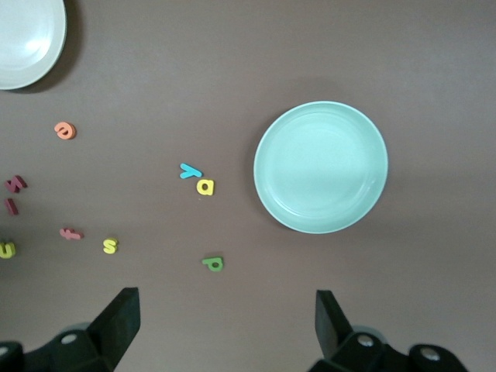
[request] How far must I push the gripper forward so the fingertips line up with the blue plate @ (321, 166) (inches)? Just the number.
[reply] 12.1
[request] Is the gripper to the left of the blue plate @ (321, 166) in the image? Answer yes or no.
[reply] Yes.
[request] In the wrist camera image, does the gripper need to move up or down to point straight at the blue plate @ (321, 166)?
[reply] up
